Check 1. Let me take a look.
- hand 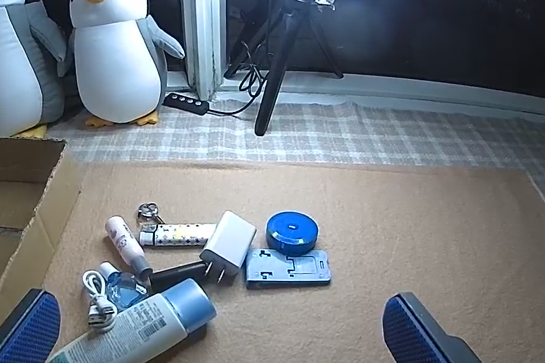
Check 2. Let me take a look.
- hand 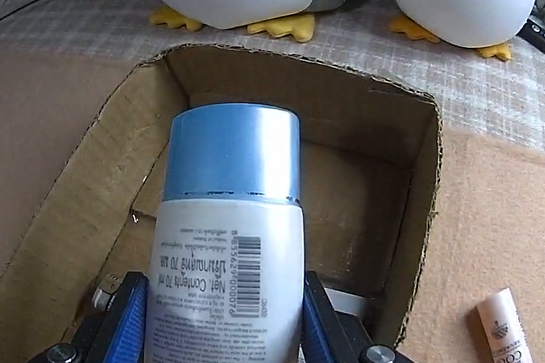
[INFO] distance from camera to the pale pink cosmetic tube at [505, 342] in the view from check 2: 13.7 cm.
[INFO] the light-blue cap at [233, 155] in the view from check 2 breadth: 2.7 cm.
